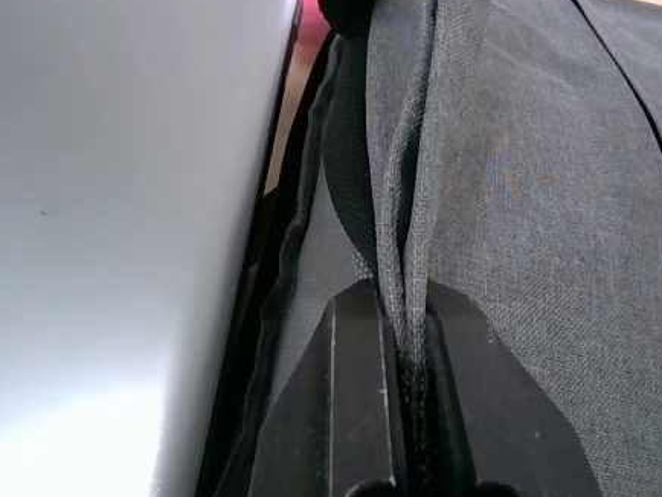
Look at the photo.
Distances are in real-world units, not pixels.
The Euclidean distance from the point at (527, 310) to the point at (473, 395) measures 5.1 centimetres.
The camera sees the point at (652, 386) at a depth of 11.1 centimetres.
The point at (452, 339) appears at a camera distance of 7.4 centimetres.
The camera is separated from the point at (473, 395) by 6.6 centimetres.
